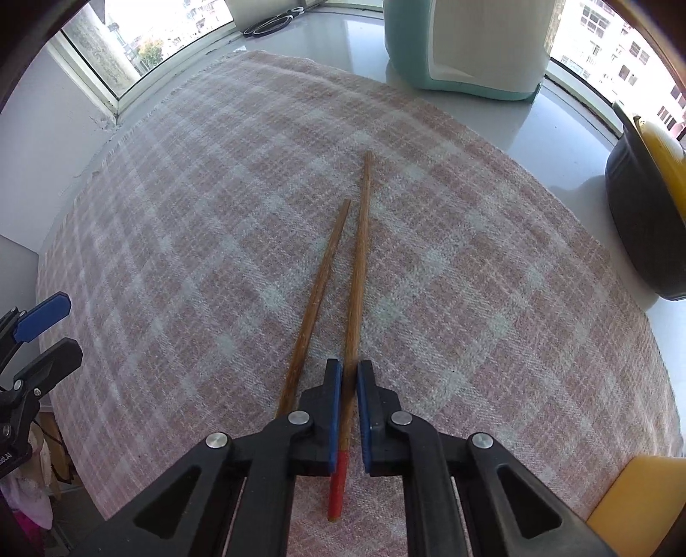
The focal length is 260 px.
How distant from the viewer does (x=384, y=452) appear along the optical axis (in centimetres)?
7.0

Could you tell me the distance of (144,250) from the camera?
16.4 cm

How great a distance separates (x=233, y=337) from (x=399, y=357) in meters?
0.09

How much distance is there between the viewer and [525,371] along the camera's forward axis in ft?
0.37

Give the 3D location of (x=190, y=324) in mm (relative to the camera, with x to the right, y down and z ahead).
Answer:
(-96, 16, 143)

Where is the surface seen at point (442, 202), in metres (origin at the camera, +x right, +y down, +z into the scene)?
(0.057, -0.056, 0.141)

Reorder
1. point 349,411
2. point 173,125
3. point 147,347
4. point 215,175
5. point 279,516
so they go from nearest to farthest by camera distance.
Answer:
point 279,516 → point 349,411 → point 147,347 → point 215,175 → point 173,125

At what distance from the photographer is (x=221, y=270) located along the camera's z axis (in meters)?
0.15

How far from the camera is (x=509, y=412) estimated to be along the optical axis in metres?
0.11

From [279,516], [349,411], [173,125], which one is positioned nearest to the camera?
[279,516]

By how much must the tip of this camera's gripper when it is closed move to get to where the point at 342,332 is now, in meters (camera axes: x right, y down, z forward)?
(-0.003, -0.020, 0.002)

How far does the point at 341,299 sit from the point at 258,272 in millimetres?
51

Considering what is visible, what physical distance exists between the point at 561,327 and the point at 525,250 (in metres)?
0.05

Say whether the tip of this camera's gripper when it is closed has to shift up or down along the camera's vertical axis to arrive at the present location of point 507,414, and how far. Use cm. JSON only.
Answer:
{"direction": "down", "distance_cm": 2.5}

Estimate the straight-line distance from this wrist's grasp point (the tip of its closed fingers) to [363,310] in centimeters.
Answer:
3.2

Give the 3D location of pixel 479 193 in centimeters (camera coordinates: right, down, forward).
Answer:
(8.3, -6.5, 13.9)

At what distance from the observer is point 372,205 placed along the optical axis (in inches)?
5.72

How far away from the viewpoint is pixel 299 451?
0.225 feet

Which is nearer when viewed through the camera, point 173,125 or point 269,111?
point 269,111

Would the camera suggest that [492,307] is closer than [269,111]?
Yes

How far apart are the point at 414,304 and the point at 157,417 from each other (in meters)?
0.18

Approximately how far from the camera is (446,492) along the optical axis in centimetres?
4.8

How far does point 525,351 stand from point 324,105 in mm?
225

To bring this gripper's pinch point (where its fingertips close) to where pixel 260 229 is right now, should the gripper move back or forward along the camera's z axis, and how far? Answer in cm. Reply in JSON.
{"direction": "forward", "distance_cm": 2.2}

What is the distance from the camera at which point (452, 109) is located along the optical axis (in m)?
0.16

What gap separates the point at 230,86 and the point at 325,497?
0.38 meters

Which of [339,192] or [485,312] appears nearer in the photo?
[485,312]
